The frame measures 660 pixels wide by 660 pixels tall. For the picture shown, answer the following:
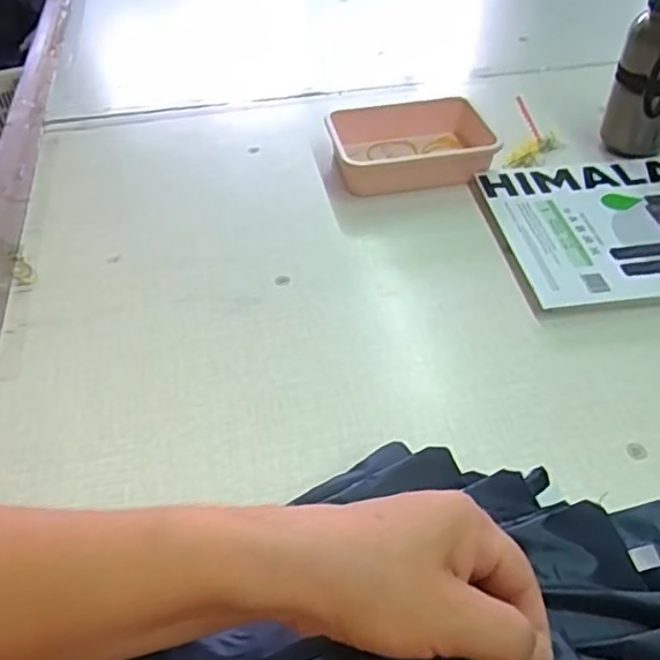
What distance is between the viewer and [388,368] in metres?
0.53

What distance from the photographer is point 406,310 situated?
0.57 meters

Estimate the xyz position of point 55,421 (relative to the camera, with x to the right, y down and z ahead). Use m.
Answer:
(-0.208, 0.070, 0.497)

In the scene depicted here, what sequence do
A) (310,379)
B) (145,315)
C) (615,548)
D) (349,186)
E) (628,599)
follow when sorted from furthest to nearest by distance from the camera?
(349,186) → (145,315) → (310,379) → (615,548) → (628,599)

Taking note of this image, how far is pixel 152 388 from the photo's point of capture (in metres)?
0.52

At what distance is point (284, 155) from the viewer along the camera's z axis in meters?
0.78

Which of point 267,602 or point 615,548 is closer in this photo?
point 267,602

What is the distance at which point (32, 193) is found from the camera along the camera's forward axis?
0.72 m

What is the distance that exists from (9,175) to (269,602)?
0.68m

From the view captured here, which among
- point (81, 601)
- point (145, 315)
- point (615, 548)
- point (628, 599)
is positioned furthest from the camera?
point (145, 315)

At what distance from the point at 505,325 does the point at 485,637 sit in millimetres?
359

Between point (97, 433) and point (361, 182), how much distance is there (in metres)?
0.38

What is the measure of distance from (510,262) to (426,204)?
130 millimetres

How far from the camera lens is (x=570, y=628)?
29.5cm

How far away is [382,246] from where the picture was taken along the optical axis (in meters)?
0.64

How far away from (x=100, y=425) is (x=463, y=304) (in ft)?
1.03

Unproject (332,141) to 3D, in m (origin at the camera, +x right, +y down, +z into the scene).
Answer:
(0.003, -0.220, 0.765)

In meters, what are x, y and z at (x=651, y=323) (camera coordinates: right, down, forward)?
(0.274, -0.005, 0.558)

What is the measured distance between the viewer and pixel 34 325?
569 mm

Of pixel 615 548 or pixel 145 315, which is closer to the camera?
pixel 615 548

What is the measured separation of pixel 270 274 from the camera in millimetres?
614

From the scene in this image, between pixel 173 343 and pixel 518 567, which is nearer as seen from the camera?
pixel 518 567
